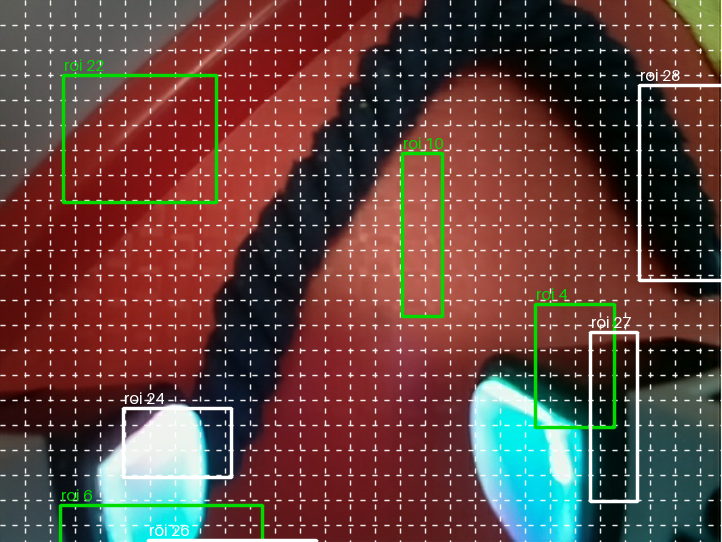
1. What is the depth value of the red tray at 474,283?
9.3 cm
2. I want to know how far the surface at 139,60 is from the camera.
9.1 cm
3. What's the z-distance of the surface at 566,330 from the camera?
9.3 cm
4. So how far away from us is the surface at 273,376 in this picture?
8.5 cm
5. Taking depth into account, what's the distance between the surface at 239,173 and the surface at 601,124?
9.2 cm
